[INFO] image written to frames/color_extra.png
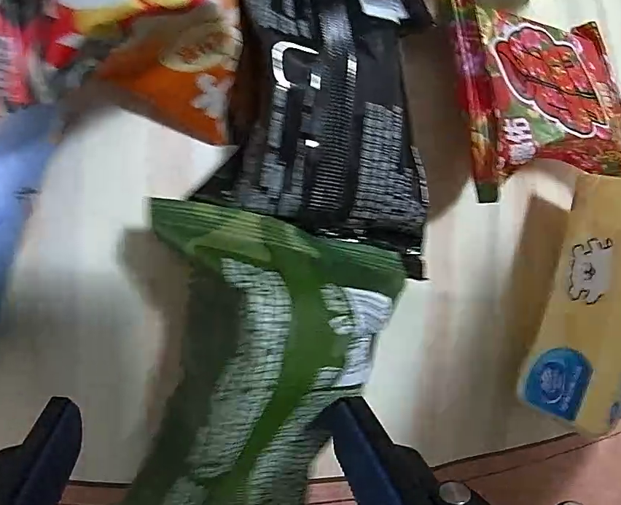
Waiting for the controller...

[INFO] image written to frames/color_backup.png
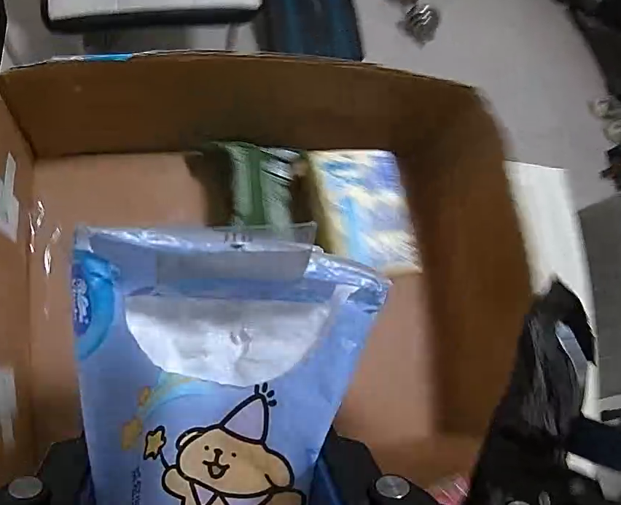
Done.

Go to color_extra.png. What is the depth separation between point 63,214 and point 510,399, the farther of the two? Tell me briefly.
6.7 centimeters behind.
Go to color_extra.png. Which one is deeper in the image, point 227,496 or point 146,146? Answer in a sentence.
I think point 146,146.
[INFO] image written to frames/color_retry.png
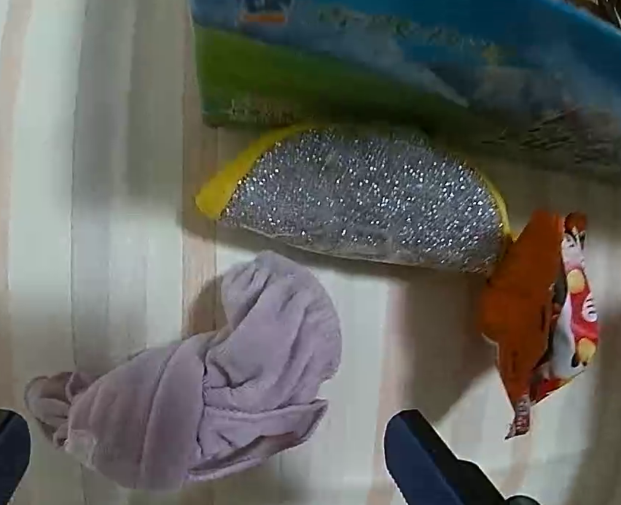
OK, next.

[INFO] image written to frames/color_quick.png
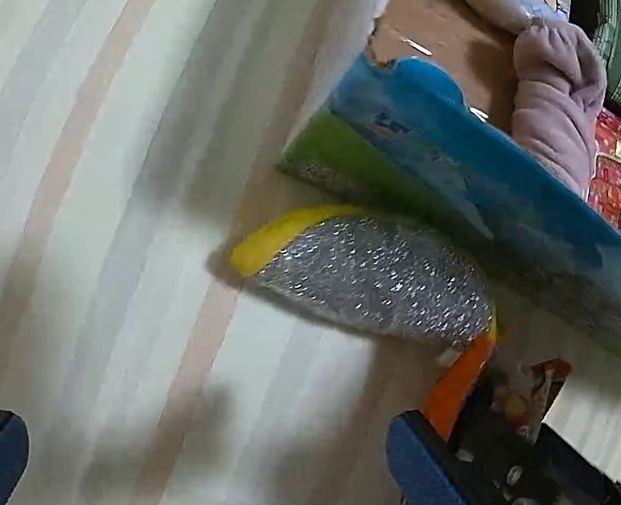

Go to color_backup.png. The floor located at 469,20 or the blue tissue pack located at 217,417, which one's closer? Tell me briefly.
The blue tissue pack, by the look of it.
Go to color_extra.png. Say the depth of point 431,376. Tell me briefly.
Estimated at 17.6 centimeters.
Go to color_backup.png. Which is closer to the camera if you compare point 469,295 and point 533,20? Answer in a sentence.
The closer one is point 469,295.
